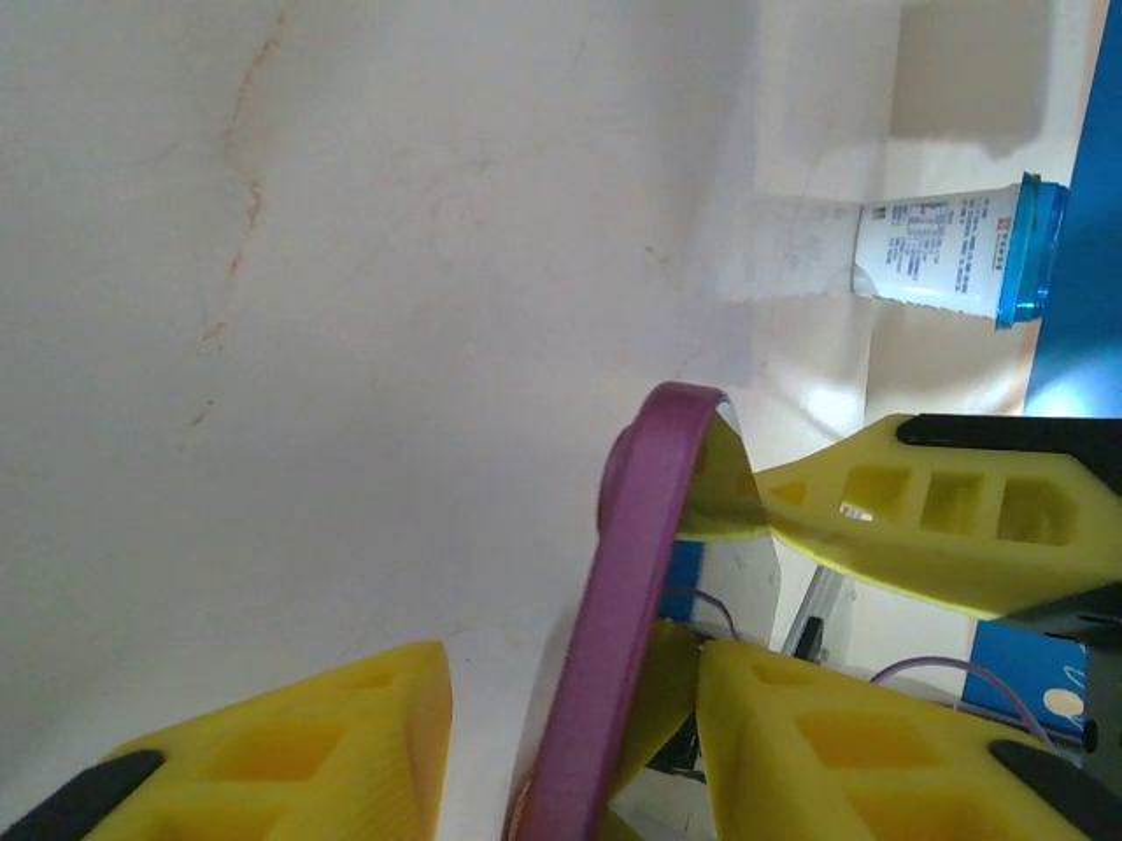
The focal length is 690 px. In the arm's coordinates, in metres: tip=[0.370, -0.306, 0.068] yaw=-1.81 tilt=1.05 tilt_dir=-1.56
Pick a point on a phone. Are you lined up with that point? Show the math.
Phone: at (630, 580)
Going straight down, the gripper lands at: (573, 676)
Gap right in the image ≈ -0.015 m (as if seen from straight overhead; perspective puts the point's pixel right of the landing spot)
Gap up in the image ≈ 0.024 m
Image right, in the arm's axes = (cos(yaw), sin(yaw)) = (cos(-1.81), sin(-1.81)) = (-0.237, -0.972)
Image up, in the arm's axes = (-sin(yaw), cos(yaw)) = (0.972, -0.237)
Move = gap right × image right + gap up × image up = -0.015 × (-0.237, -0.972) + 0.024 × (0.972, -0.237) = (0.027, 0.009) m
Target = tip + move = (0.370, -0.306) + (0.027, 0.009) = (0.397, -0.297) m
Length of the move = √(0.027² + 0.009²) = 0.028 m
Lined up (within 0.02 m)? 0.028 ≥ 0.02, so no
